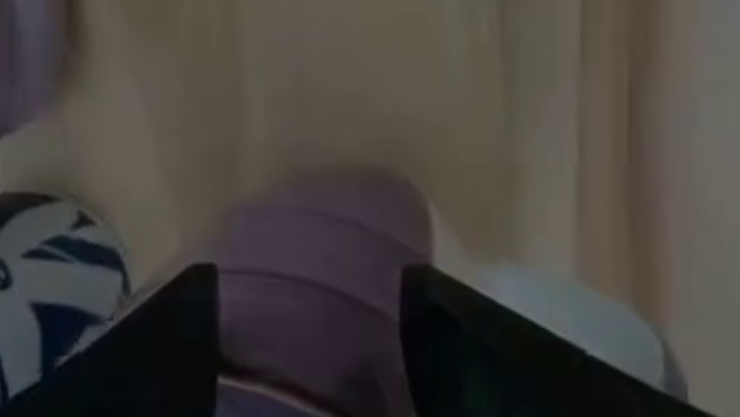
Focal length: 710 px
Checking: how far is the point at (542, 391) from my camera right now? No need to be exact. approximately 7 centimeters
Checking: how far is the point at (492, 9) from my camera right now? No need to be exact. approximately 20 centimeters
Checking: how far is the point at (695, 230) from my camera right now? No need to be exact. approximately 23 centimeters
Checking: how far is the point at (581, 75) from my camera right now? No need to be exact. approximately 21 centimeters
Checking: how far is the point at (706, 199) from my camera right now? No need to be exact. approximately 22 centimeters
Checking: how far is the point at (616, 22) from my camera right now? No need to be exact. approximately 20 centimeters
